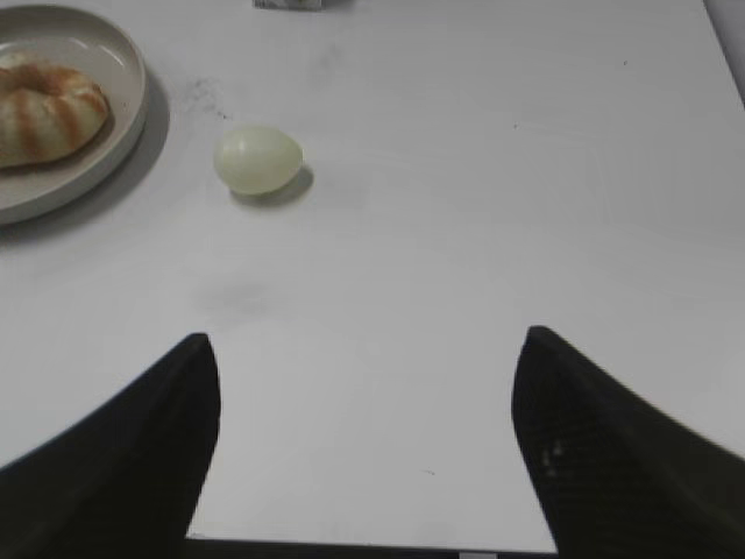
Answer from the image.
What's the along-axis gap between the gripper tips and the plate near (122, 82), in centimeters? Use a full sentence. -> The fingertips would draw even with the plate near (122, 82) after a forward move of 38.5 centimeters.
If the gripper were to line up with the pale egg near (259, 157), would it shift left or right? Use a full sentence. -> The side of the gripper that the pale egg near (259, 157) is on is the left.
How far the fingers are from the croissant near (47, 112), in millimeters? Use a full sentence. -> From the fingertips, the distance to the croissant near (47, 112) comes to 375 millimeters.
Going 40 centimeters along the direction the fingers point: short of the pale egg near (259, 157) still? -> Nope
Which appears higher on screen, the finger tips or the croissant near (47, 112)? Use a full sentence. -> The croissant near (47, 112) is higher in the picture.
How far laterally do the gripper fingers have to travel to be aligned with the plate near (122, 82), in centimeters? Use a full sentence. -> For the fingers to line up with the plate near (122, 82), the hand should shift 19.1 centimeters left.
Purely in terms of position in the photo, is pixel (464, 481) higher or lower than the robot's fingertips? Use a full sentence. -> In the photo, pixel (464, 481) appears lower than the robot's fingertips.
